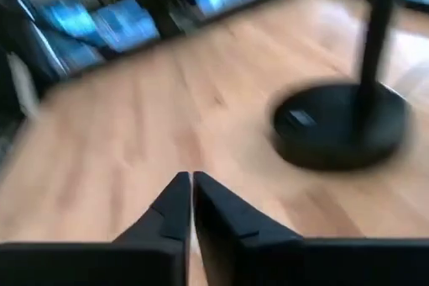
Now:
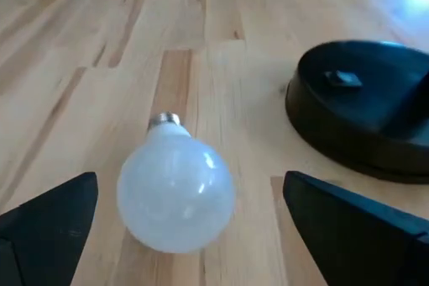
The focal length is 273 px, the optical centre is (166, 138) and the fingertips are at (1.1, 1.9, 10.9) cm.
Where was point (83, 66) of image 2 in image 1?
[118, 163]
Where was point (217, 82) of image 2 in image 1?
[218, 139]
